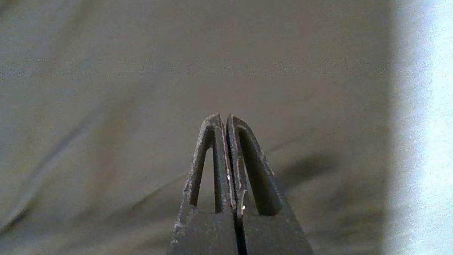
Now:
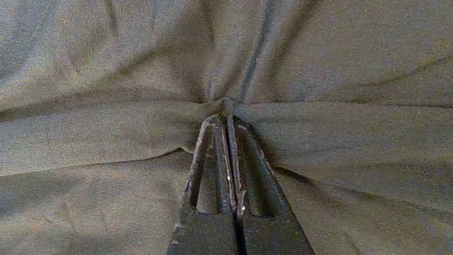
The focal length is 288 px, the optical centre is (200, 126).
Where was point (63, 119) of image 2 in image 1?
[13, 235]
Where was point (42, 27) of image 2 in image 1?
[0, 187]
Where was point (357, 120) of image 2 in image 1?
[152, 215]
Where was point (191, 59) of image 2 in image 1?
[76, 193]
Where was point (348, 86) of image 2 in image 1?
[146, 199]
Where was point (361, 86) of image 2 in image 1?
[152, 198]
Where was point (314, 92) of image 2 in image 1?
[133, 203]
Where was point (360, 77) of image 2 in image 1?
[150, 194]
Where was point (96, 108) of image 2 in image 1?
[32, 226]
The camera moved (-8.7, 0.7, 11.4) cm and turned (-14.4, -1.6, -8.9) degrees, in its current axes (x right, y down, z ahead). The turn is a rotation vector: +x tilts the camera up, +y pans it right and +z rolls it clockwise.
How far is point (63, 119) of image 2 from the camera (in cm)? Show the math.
Same point in image 1: (13, 235)
Lens distortion: small
Without the rotation = (13, 235) rotated by (14.4, 1.6, 8.9) degrees = (24, 130)
Disparity in x = 24 - 63 = -39 px
Pixels from centre = 24 - 200 = -176 px
Depth = (focal length * move right - pixels from centre * move ahead) / disparity = (288 * (-8.7) - (-176) * 11.4) / (-39) = (-2505.6 - (-2006.4)) / (-39) = -499.2 / (-39) = 12.8 cm
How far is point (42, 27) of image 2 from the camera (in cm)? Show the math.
Same point in image 1: (0, 187)
Lens distortion: small
Without the rotation = (0, 187) rotated by (14.4, 1.6, 8.9) degrees = (12, 83)
Disparity in y = 83 - 27 = 56 px
Pixels from centre = 83 - 126 = -43 px
Depth = (focal length * move down - pixels from centre * move ahead) / disparity = (288 * 0.7 - (-43) * 11.4) / 56 = (201.6 - (-490.2)) / 56 = 691.8 / 56 = 12.4 cm
